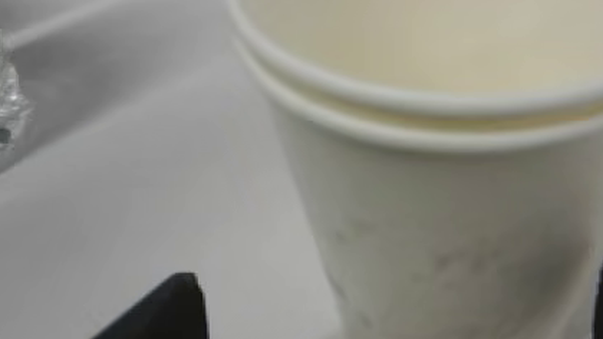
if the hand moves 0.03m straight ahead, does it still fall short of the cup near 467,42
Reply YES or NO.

YES.

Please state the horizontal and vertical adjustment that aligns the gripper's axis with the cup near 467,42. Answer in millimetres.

Go 15mm right and 35mm up.

